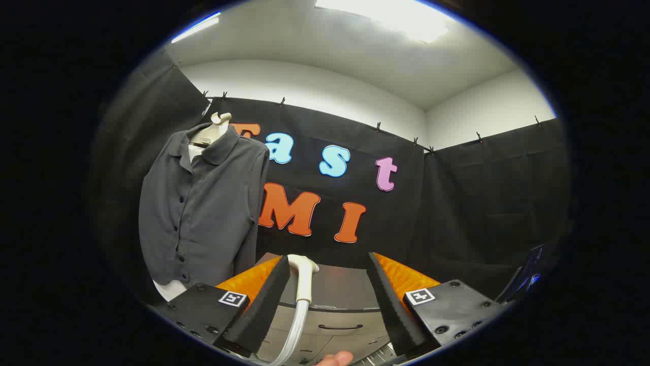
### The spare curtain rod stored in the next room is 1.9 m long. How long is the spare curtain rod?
1.9 m

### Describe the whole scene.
A fisheye view shows a dark grey button-up garment on a hanger at the left, in front of dark fabric with large colourful letters on it. Two black and orange gripper fingers reach in from the bottom, with a white, hose-like object between them. Bright lights shine from the ceiling above.

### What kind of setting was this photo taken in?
An indoor space enclosed by black curtains

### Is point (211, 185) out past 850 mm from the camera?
No

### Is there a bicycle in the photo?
No, there is no bicycle in the photo.

